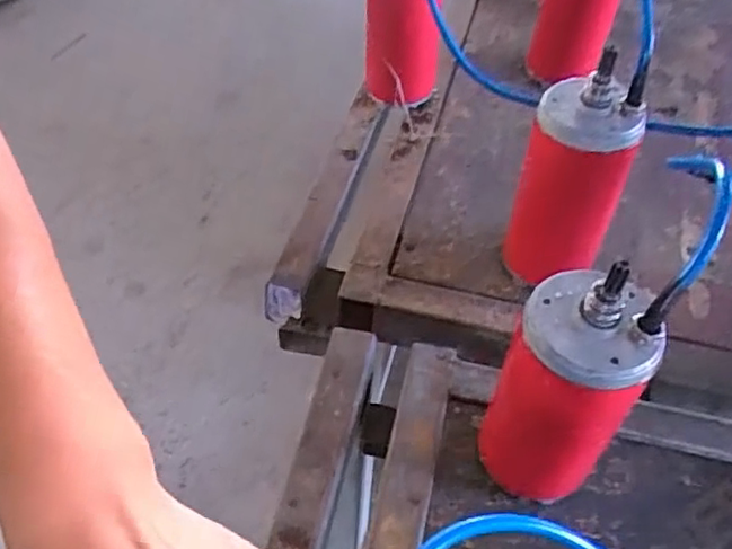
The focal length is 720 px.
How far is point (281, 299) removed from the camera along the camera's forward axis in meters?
0.657

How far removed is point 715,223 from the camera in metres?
0.371

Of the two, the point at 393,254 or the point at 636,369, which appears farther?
the point at 393,254

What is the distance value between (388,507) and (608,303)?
21.8 centimetres

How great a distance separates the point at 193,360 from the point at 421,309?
40.94 inches

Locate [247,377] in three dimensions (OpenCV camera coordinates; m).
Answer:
(-0.245, 0.212, 1.476)

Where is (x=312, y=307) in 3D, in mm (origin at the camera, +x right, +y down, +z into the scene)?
(-52, 32, 703)

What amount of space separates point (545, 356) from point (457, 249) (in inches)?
10.76

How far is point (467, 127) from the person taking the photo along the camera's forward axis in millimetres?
772

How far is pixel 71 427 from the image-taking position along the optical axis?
0.248 m

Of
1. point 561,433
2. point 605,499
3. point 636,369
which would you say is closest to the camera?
point 636,369

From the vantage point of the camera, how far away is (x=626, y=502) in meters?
0.517

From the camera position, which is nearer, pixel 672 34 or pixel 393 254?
pixel 393 254

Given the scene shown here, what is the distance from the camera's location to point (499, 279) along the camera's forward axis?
651mm

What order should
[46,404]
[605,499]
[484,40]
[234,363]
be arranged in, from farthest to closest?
1. [234,363]
2. [484,40]
3. [605,499]
4. [46,404]

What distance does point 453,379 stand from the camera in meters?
0.573

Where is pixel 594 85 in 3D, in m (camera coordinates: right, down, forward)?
(0.157, -0.131, 0.512)

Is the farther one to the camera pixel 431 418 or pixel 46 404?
pixel 431 418

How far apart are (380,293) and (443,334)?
0.066 metres

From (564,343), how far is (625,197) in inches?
14.18

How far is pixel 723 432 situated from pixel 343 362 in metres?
0.283

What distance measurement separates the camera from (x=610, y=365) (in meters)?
0.390

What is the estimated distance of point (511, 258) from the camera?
643 millimetres
